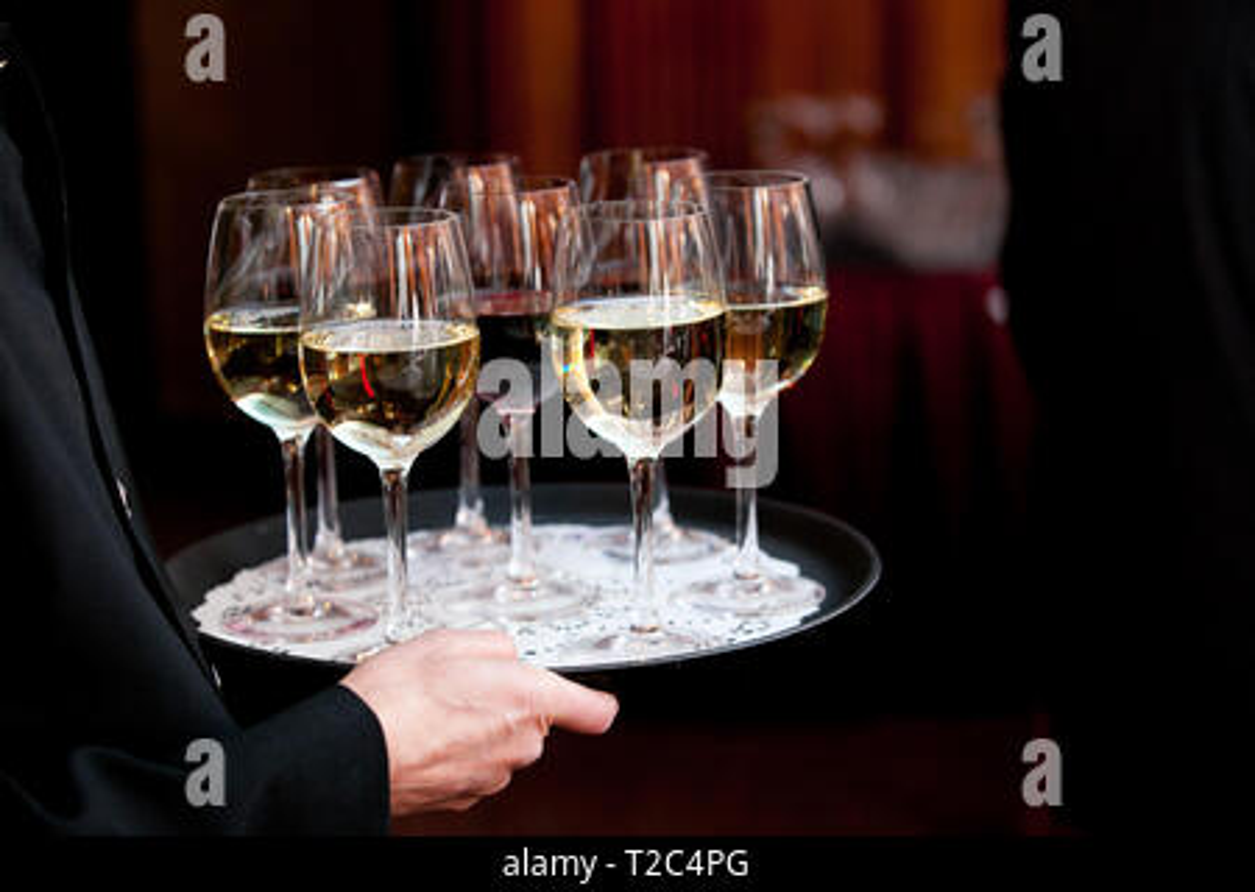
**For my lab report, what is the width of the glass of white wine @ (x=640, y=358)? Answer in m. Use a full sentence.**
The span of the glass of white wine @ (x=640, y=358) from edge to edge is 0.07 m.

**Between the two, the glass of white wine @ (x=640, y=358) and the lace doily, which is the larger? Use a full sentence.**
When sizing up the glass of white wine @ (x=640, y=358) and the lace doily, the larger one is the lace doily.

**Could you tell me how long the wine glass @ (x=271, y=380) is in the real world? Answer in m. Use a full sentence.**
Lengthwise, the wine glass @ (x=271, y=380) comes in at around 0.21 m.

